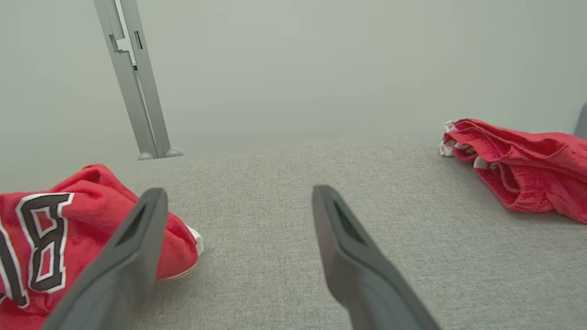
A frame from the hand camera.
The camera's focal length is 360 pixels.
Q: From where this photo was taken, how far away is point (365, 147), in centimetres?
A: 45.9 centimetres
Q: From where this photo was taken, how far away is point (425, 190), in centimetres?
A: 36.5 centimetres
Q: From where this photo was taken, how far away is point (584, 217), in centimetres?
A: 31.7 centimetres
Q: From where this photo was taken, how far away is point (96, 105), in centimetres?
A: 72.4 centimetres
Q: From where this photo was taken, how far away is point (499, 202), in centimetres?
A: 34.7 centimetres
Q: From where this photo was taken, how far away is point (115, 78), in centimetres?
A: 70.6 centimetres
